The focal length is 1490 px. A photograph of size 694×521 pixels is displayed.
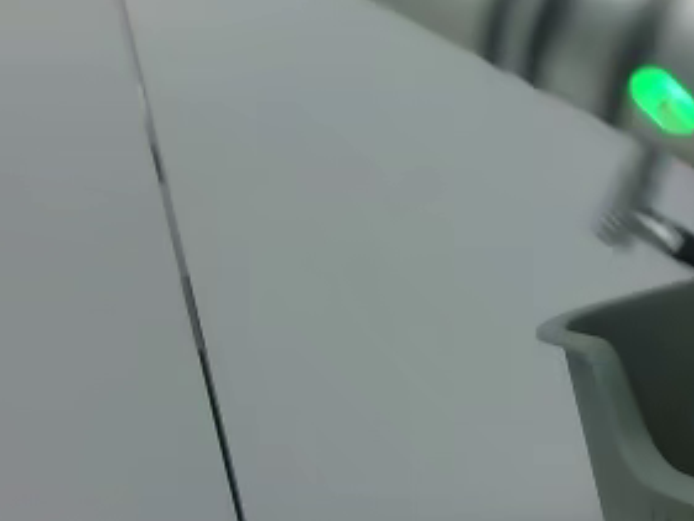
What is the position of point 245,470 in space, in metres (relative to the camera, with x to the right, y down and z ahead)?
(-0.060, 0.124, 0.879)

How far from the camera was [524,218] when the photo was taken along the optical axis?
90.4 cm

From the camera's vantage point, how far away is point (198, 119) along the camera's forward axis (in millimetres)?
855

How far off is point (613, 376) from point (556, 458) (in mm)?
480

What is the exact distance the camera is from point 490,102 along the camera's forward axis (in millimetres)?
892

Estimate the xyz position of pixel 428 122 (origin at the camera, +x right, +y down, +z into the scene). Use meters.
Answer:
(0.048, -0.082, 0.886)

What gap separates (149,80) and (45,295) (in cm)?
13.5

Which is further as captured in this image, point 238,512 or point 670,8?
point 238,512

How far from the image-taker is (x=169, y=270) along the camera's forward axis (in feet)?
2.81

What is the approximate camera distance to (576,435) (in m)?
0.92

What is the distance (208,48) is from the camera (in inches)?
33.58

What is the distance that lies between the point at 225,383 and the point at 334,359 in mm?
67

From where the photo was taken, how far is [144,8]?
84.3 centimetres

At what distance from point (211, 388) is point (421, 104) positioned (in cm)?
20.8

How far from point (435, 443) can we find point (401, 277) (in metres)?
0.10

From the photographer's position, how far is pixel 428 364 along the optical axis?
899 millimetres

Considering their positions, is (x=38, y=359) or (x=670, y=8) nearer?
(x=670, y=8)

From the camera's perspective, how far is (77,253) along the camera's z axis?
2.774ft

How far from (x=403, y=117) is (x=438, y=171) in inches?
1.52

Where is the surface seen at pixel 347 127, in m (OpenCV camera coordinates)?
(0.000, -0.078, 0.875)
